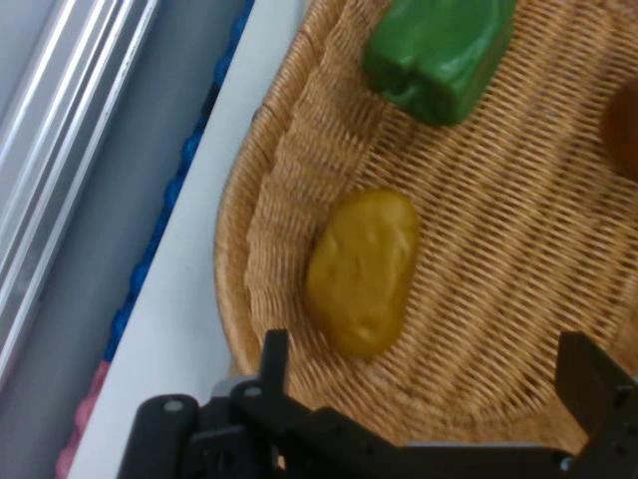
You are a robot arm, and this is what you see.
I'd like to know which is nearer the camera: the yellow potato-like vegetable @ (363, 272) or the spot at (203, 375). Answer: yellow potato-like vegetable @ (363, 272)
